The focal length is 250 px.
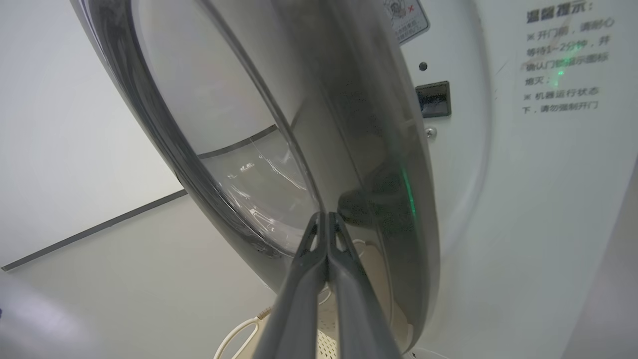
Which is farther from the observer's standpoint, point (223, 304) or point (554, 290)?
point (223, 304)

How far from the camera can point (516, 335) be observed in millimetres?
188

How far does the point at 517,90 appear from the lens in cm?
10.4

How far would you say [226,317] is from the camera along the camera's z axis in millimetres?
637

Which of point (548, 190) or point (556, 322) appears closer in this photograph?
point (548, 190)

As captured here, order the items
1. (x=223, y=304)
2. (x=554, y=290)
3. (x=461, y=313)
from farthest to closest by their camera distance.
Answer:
(x=223, y=304) > (x=461, y=313) > (x=554, y=290)

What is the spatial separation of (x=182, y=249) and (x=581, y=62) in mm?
1172

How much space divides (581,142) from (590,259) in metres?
0.071

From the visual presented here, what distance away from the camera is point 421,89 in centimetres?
14.2

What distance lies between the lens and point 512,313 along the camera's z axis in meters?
0.178

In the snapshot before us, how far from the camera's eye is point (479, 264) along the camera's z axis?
170 mm

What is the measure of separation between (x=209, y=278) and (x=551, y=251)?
0.864m

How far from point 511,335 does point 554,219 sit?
129mm

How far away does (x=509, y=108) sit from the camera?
0.358ft

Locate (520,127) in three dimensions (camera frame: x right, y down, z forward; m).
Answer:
(0.094, -0.024, 0.111)

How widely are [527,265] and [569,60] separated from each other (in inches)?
4.77

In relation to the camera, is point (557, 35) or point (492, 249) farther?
point (492, 249)

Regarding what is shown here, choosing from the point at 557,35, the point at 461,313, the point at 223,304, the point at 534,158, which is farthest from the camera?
the point at 223,304

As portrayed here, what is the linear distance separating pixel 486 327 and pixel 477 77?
0.683 ft

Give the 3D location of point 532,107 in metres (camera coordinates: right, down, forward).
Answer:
(0.094, -0.032, 0.104)

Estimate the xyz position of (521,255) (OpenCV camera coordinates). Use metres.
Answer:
(0.125, 0.046, 0.146)

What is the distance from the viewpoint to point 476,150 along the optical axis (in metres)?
0.131

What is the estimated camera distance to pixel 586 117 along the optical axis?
9.5 centimetres
